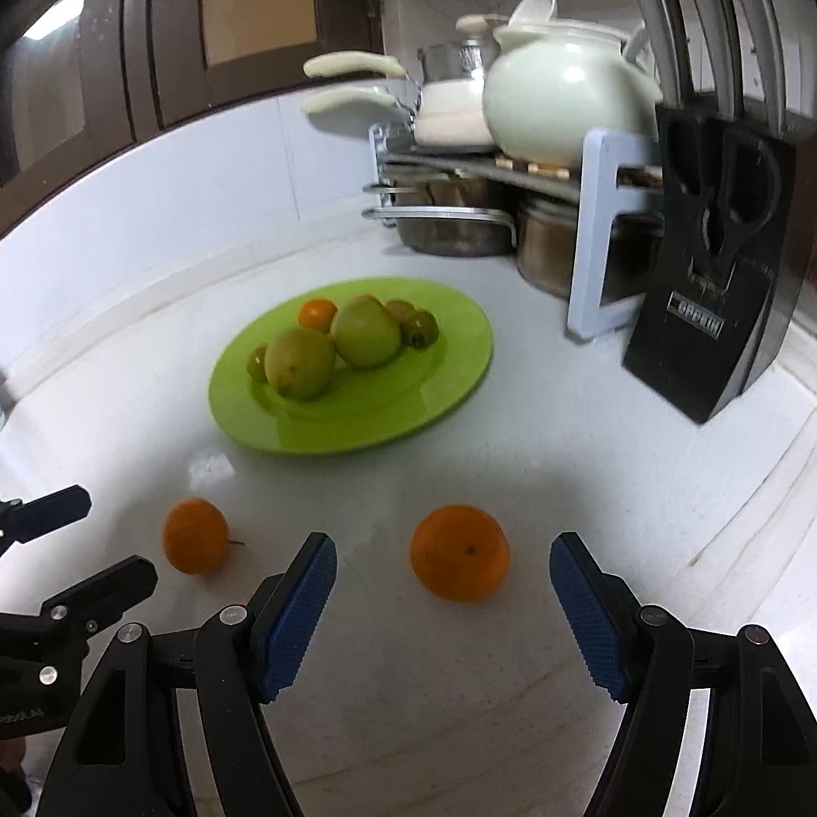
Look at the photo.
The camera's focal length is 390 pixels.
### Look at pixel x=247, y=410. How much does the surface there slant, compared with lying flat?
16 deg

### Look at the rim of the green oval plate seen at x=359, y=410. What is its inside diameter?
19.9 centimetres

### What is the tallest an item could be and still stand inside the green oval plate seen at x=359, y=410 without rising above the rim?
1.5 centimetres

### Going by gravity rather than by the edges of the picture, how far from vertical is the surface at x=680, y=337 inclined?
7 deg

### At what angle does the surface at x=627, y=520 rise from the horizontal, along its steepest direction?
0 deg

